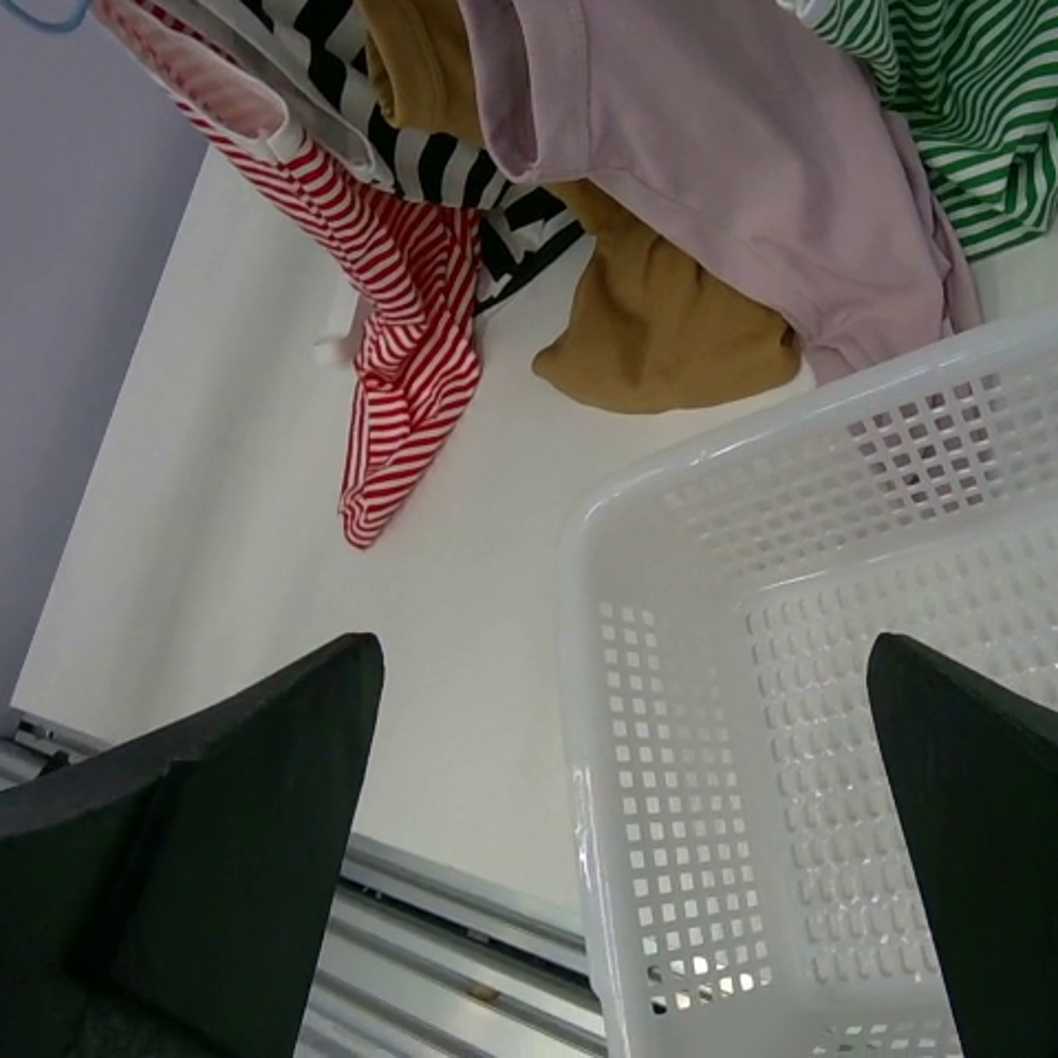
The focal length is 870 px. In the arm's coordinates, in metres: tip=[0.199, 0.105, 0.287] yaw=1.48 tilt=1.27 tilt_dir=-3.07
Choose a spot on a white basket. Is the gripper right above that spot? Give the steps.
White basket: at (587, 730)
Going straight down, the gripper lands at: (935, 774)
Error right in the image ~ -0.114 m
Error up in the image ~ 0.016 m
Image right, in the arm's axes = (cos(yaw), sin(yaw)) = (cos(1.48), sin(1.48)) = (0.091, 0.996)
Image up, in the arm's axes = (-sin(yaw), cos(yaw)) = (-0.996, 0.091)
Move = error right * image right + error up * image up = -0.114 * (0.091, 0.996) + 0.016 * (-0.996, 0.091) = (-0.026, -0.112) m
Target = tip + move = (0.199, 0.105) + (-0.026, -0.112) = (0.173, -0.007) m
Length of the move = sqrt((-0.026)**2 + (-0.112)**2) = 0.115 m
Lined up (within 0.02 m)? 0.115 >= 0.02, so no
